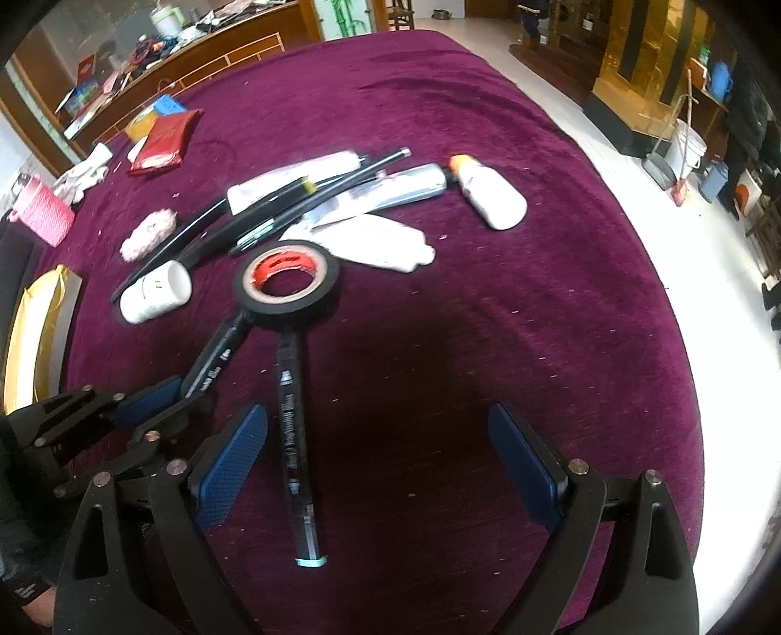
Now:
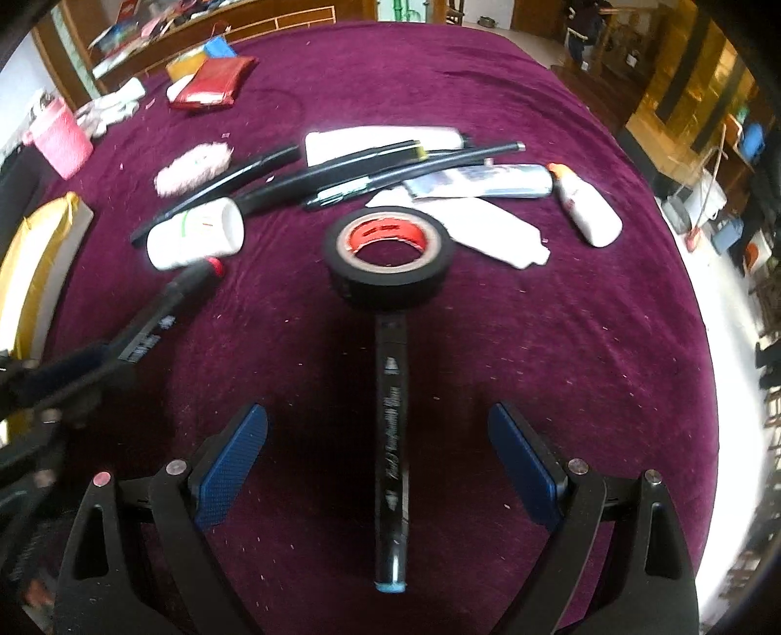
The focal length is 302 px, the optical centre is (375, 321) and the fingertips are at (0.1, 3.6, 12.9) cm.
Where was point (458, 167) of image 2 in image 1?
[349, 189]
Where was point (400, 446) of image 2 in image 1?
[298, 441]
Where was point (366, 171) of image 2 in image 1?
[271, 213]
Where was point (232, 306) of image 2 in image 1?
[187, 344]
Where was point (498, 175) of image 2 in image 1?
[383, 187]
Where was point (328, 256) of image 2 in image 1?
[239, 295]
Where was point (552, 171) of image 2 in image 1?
[447, 166]
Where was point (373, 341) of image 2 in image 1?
[276, 360]
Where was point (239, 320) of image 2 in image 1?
[194, 355]
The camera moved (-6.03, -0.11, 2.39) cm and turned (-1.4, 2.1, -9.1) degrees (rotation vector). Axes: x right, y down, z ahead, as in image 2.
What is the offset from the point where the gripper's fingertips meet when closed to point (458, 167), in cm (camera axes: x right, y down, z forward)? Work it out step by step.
In image 1: (349, 189)
Lens distortion: too large to triangulate
Estimated depth ≈ 16.2 cm
Right of the camera ≈ 5.1 cm
Down from the camera ≈ -9.4 cm
From the fingertips = (right, down, depth) - fingertips = (5.1, -9.4, 16.2) - (0.1, 3.6, 12.9) = (5.0, -13.0, 3.3) cm
Is that point where the fingertips would close? no
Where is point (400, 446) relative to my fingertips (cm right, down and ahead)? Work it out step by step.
In image 1: (298, 441)
Lens distortion: too large to triangulate
Estimated depth ≈ 11.3 cm
Right of the camera ≈ 1.0 cm
Down from the camera ≈ 5.0 cm
From the fingertips = (right, down, depth) - fingertips = (1.0, 5.0, 11.3) - (0.1, 3.6, 12.9) = (0.9, 1.4, -1.6) cm
Is that point where the fingertips would close? yes
